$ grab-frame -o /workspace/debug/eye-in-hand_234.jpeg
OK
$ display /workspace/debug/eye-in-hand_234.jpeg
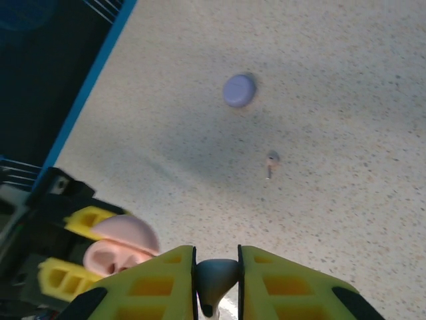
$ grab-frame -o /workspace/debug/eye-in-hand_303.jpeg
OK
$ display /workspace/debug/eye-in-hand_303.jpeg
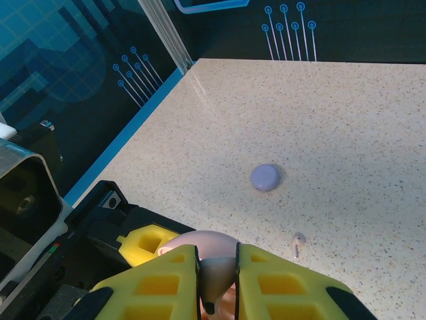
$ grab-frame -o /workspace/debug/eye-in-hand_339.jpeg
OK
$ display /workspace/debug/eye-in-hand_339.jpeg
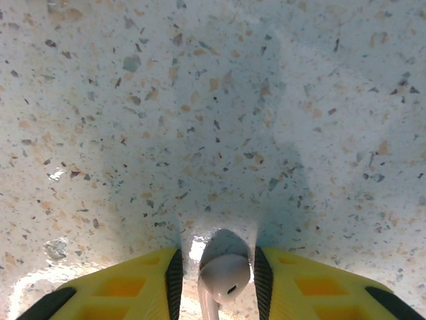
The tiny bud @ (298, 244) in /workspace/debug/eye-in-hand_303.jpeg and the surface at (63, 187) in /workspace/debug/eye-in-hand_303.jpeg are 61.0 centimeters apart.
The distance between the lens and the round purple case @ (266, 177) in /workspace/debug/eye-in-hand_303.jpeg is 43.7 centimeters.
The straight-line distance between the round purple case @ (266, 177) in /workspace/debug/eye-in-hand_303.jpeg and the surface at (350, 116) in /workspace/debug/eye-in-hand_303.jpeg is 19.3 centimeters.
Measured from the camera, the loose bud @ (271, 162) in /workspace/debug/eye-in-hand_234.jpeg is 33.2 centimeters away.
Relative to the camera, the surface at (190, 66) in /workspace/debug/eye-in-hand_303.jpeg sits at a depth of 85.8 centimeters.
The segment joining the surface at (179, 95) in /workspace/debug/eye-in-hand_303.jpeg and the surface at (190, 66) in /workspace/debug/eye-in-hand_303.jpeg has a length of 17.6 centimeters.
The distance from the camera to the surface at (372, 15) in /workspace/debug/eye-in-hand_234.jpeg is 32.1 centimeters.
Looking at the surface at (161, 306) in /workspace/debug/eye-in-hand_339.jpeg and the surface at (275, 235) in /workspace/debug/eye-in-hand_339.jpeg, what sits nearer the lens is the surface at (161, 306) in /workspace/debug/eye-in-hand_339.jpeg.
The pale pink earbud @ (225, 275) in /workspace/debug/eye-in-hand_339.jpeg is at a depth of 8.3 centimeters.
